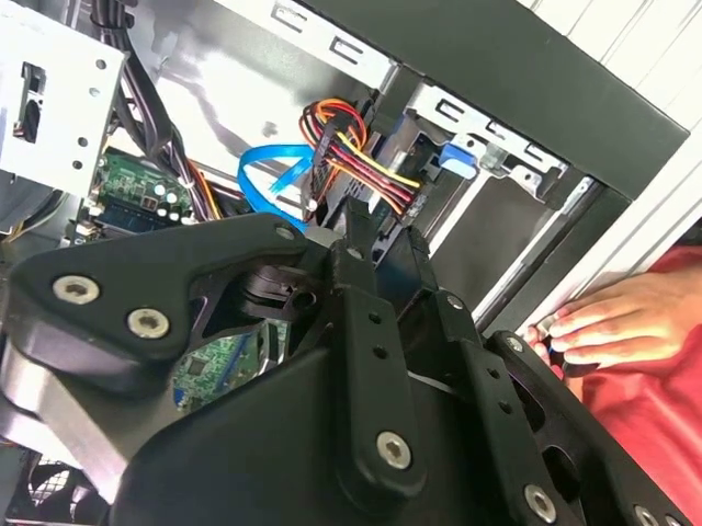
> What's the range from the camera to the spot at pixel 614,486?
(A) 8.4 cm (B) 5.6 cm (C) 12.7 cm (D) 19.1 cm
(A) 8.4 cm
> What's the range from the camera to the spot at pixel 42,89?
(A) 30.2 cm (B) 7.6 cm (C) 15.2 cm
(C) 15.2 cm
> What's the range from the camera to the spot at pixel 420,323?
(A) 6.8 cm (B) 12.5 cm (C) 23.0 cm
(B) 12.5 cm
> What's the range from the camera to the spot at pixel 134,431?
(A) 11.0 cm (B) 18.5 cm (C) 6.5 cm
(C) 6.5 cm
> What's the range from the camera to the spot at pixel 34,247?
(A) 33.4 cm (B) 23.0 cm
(A) 33.4 cm
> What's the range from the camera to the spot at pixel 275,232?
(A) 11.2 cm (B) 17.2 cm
(A) 11.2 cm
